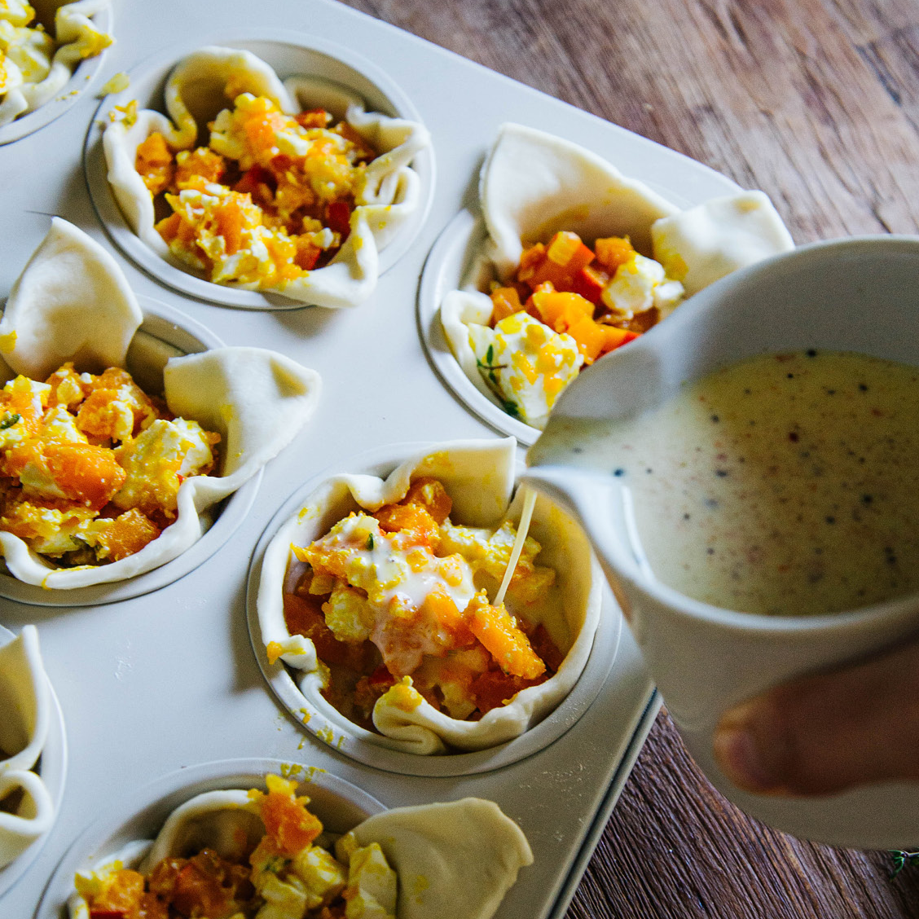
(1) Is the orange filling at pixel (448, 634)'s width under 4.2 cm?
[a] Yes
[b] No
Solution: b
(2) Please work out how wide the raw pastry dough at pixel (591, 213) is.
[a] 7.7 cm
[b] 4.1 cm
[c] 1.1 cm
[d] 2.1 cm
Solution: a
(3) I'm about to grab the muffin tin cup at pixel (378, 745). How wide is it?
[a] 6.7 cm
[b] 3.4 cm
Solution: a
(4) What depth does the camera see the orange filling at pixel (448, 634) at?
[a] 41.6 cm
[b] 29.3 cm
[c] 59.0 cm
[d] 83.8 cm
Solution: b
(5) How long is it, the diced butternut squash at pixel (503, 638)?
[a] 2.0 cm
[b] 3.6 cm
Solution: a
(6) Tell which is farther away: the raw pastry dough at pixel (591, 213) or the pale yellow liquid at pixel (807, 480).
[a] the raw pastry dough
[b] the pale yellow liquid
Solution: a
